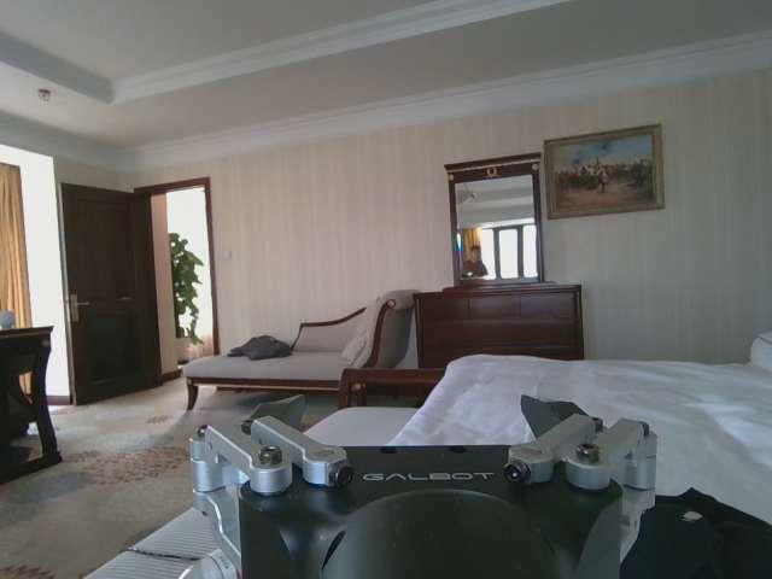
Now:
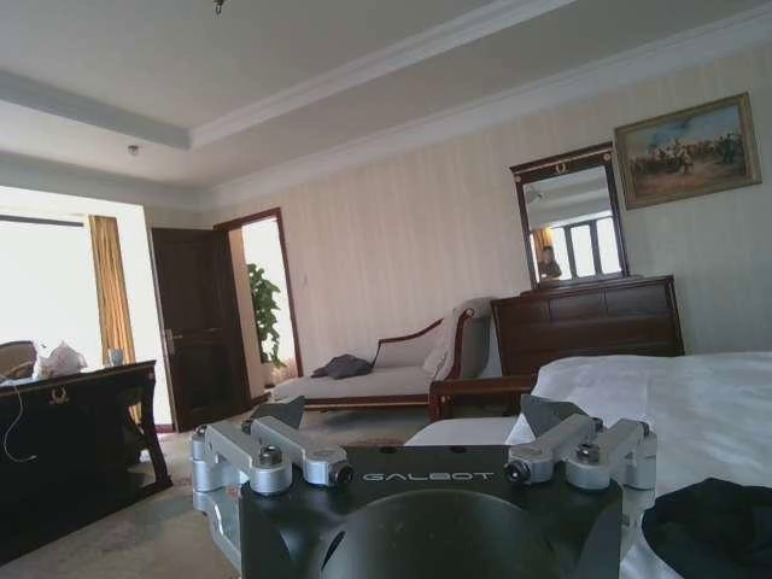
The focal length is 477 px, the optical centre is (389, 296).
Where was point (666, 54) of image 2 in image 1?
[596, 77]
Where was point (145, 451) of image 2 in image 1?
[33, 424]
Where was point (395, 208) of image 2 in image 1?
[328, 192]
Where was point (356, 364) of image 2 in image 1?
[275, 346]
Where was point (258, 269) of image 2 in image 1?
[181, 240]
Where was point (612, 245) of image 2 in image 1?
[533, 251]
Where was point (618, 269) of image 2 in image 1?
[535, 274]
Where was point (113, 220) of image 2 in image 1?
[17, 169]
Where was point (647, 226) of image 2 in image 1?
[564, 236]
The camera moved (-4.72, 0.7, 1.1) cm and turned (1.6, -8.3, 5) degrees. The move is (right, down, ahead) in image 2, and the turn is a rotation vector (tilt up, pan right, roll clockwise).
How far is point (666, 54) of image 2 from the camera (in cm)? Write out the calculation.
Same point in image 1: (596, 77)
Lens distortion: small
Without the rotation = (596, 77) rotated by (-1.6, 8.3, -5) degrees = (659, 56)
Disparity in x = 659 - 666 = -7 px, too small to triangulate
Depth ~ 328.0 cm
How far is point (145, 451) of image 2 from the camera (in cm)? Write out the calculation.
Same point in image 1: (33, 424)
Lens distortion: small
Without the rotation = (33, 424) rotated by (-1.6, 8.3, -5) degrees = (140, 452)
Disparity in x = 140 - 145 = -5 px, too small to triangulate
Depth ~ 360.5 cm
